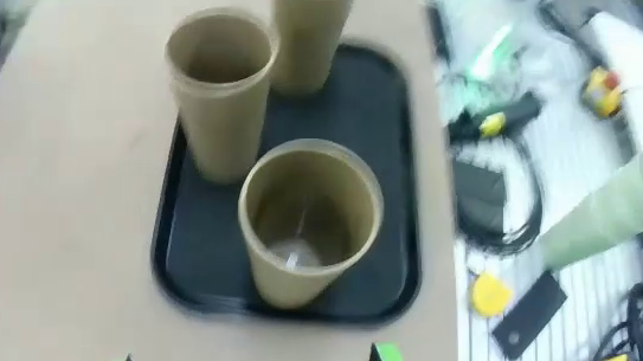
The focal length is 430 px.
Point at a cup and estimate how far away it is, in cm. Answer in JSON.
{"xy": [223, 49], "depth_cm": 33.4}
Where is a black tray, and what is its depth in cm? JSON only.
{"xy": [359, 110], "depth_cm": 47.3}
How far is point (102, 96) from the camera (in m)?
0.47
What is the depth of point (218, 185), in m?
0.43
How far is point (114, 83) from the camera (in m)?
0.48
